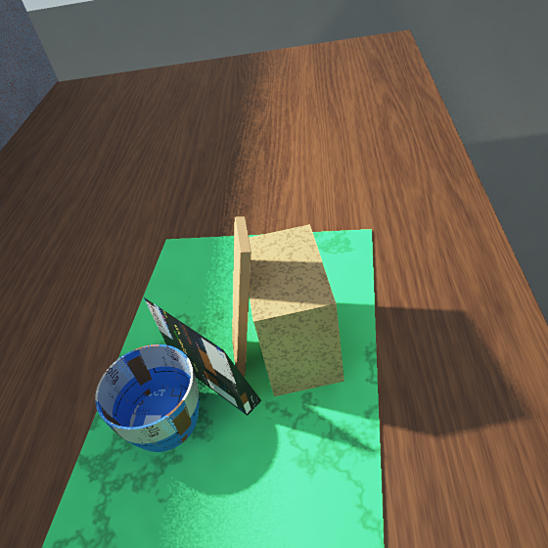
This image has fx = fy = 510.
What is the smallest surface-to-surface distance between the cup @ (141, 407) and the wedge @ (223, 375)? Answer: Approximately 8 mm.
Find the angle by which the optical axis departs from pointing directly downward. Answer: Approximately 47°.
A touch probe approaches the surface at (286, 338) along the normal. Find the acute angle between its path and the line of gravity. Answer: Approximately 90°.
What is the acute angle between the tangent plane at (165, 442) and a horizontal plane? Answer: Approximately 76°.
